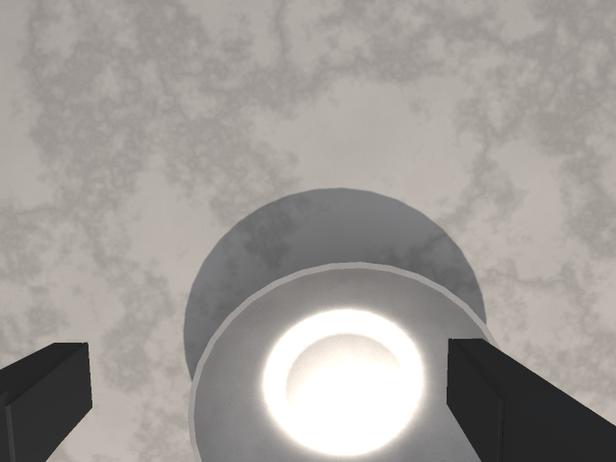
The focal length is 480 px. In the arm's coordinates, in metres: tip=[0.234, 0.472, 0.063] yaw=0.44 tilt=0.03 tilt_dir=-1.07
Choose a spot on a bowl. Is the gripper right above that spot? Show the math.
Bowl: pixel (334, 371)
Spot straight below the gripper: (288, 252)
Error right in the picture ≈ 0.025 m
Error up in the picture ≈ -0.068 m
Picture right, in the arm's axes = (cos(yaw), sin(yaw)) = (cos(0.44), sin(0.44)) = (0.905, 0.426)
Picture up, in the arm's axes = (-sin(yaw), cos(yaw)) = (-0.426, 0.905)
Move = error right * picture right + error up * picture up = 0.025 * (0.905, 0.426) + (-0.068) * (-0.426, 0.905) = (0.052, -0.051) m
New position = tip + move = (0.234, 0.472) + (0.052, -0.051) = (0.286, 0.421) m
Length of the move = sqrt(0.052^2 + (-0.051)^2) = 0.073 m
Lined up (within 0.02 m)? 0.073 >= 0.02, so no
